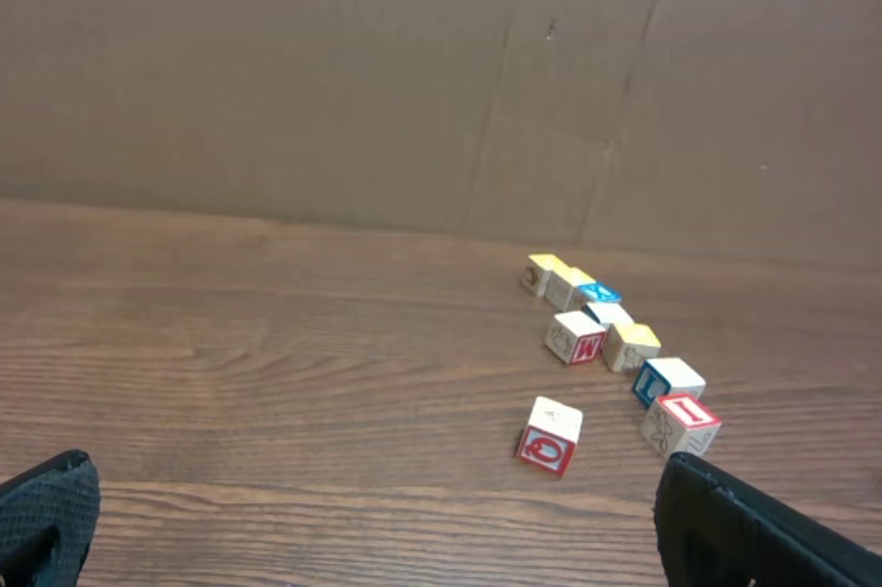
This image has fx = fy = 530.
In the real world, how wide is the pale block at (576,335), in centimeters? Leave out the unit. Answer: 4.4
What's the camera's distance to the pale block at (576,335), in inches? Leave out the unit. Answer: 16.3
